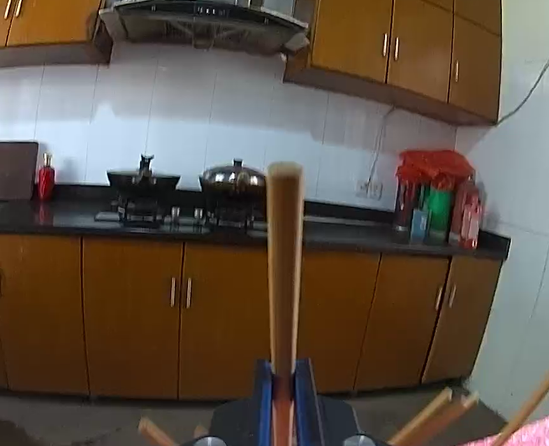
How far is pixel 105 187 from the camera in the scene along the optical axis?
1.814 meters

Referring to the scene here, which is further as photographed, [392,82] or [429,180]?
[429,180]

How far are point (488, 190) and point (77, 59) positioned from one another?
7.335 ft

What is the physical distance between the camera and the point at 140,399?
151.7cm

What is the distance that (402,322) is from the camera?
5.540 ft

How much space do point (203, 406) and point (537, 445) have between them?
1363mm

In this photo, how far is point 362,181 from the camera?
2.158 m

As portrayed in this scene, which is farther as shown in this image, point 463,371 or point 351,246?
point 463,371

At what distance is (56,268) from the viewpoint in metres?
1.280

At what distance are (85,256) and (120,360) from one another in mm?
440

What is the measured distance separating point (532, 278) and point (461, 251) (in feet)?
1.298

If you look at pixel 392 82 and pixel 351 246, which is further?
pixel 392 82

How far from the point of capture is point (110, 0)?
1440 millimetres

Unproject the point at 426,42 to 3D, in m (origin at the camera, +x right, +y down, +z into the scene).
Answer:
(0.744, -0.931, 1.720)

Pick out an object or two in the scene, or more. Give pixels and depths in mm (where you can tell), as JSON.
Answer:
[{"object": "dark counter", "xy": [30, 218], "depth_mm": 1323}, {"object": "chopstick", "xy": [285, 267]}]

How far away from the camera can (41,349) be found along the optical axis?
1.306 m

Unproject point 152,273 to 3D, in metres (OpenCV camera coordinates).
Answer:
(-0.448, 0.177, 1.378)

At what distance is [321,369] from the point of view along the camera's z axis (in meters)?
1.633
